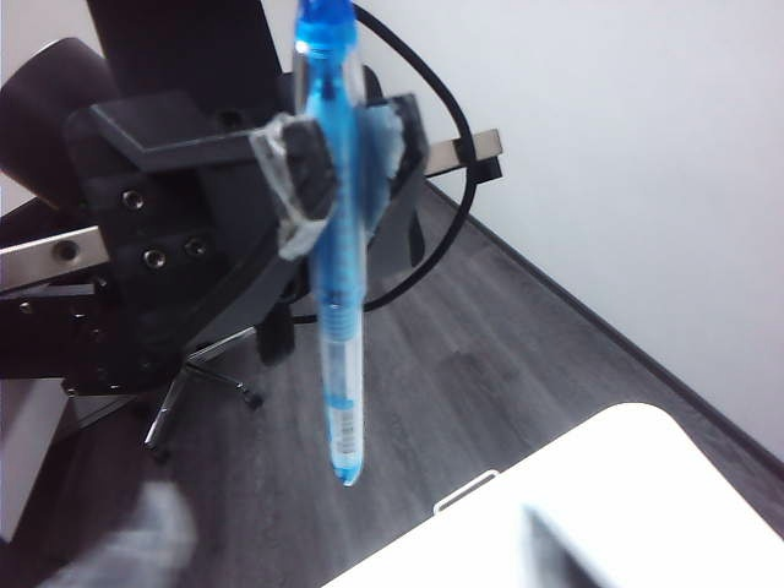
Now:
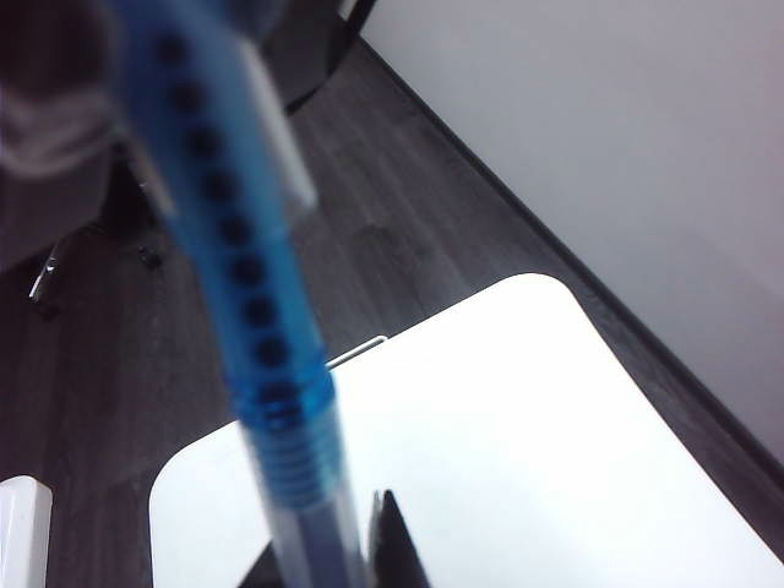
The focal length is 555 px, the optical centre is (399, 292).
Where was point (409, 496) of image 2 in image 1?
out of view
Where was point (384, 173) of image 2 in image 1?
[463, 301]
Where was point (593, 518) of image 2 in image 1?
out of view
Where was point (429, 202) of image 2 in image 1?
[510, 326]
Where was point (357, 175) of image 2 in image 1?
[437, 306]
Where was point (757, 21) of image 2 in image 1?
out of view
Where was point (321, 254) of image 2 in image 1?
[410, 383]
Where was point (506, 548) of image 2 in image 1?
out of view
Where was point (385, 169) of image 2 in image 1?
[463, 298]
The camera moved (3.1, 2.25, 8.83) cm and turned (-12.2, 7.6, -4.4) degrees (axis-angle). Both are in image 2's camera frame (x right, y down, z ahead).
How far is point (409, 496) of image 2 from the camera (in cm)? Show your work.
Match in image 1: out of view, so can't triangulate
Estimated depth ≈ 45.9 cm
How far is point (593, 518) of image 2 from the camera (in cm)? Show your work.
Match in image 1: out of view, so can't triangulate
Estimated depth ≈ 40.6 cm
